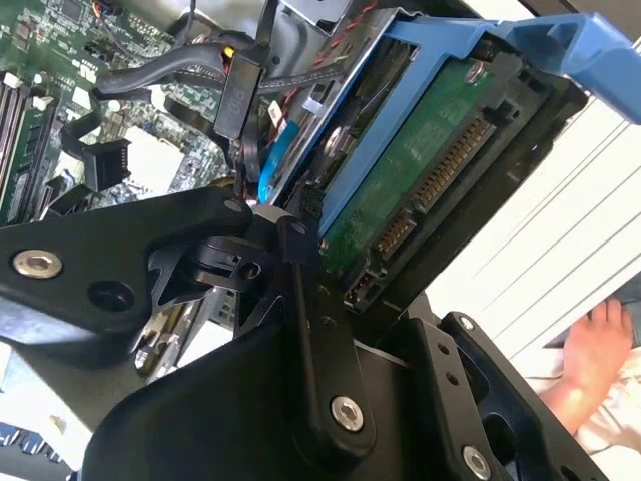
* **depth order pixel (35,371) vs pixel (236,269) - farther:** pixel (236,269)
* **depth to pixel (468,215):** 0.094 m
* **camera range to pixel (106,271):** 0.070 m
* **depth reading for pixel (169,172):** 0.312 m
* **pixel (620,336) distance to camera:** 0.583 m
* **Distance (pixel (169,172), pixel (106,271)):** 0.262 m
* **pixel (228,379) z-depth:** 0.068 m
